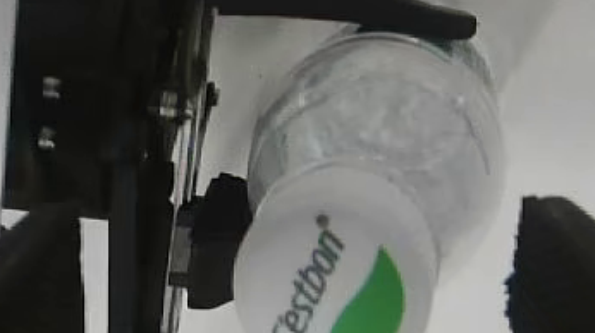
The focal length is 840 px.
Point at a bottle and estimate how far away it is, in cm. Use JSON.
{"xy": [375, 172], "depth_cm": 13.1}
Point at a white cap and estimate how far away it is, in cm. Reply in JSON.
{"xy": [336, 265], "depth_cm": 12.6}
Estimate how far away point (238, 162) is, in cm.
31.4
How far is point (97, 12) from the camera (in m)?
0.21
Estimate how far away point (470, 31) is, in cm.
22.1
